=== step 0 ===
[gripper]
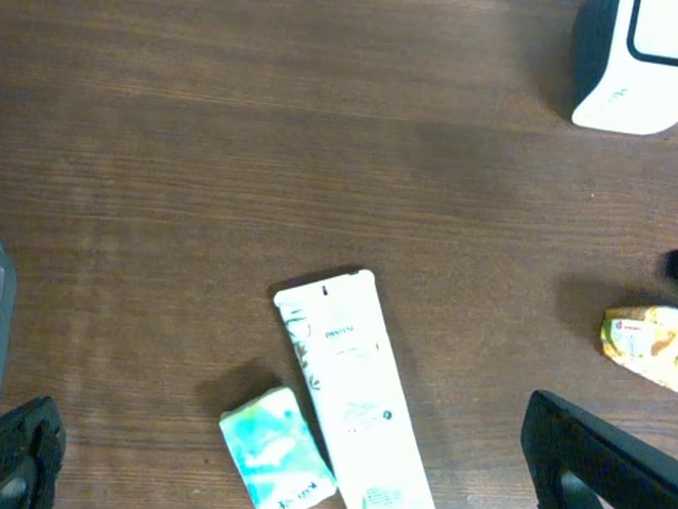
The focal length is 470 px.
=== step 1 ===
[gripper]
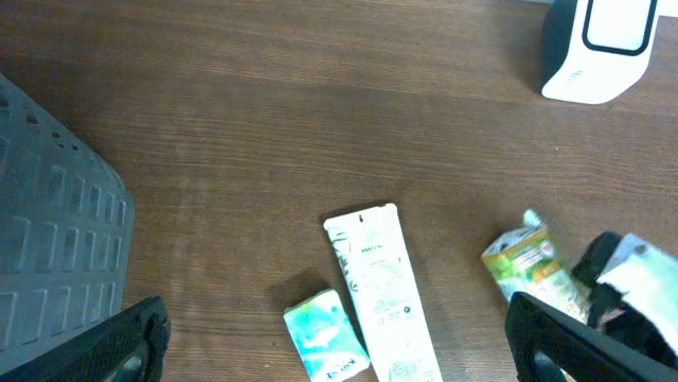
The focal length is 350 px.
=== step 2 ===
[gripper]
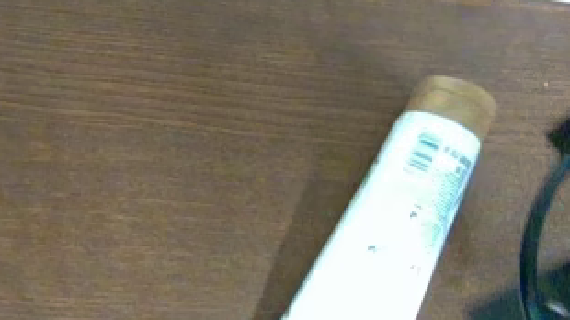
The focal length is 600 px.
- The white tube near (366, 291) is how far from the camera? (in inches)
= 13.5
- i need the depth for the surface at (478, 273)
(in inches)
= 15.6
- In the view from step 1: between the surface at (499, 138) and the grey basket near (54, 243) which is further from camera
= surface at (499, 138)
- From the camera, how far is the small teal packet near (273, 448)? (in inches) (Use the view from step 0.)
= 11.9
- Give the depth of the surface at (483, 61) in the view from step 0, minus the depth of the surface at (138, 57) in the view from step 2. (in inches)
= 2.8
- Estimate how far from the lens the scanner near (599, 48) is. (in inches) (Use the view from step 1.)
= 14.1
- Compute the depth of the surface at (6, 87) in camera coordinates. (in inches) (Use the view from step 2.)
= 13.3
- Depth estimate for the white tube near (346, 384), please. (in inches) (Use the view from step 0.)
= 12.6
